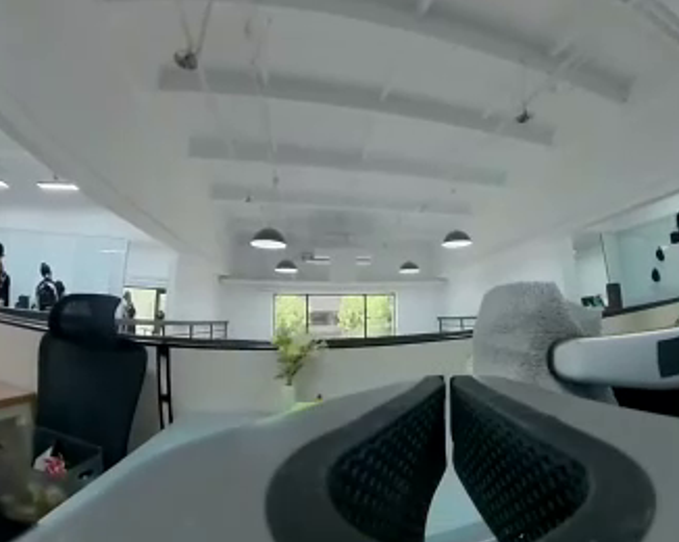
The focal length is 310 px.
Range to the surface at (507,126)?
I'd estimate 359 cm.
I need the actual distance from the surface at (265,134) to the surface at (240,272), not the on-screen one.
About 327 cm, straight-line.
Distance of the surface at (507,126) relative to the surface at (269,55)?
Roughly 317 cm in a straight line.
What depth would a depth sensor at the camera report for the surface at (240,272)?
It's roughly 685 cm from the lens.
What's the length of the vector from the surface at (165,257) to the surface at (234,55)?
Around 374 cm, point to point.
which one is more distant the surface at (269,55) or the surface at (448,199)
The surface at (448,199) is further away.
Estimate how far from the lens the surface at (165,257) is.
551 cm from the camera.
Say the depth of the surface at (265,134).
440 cm.
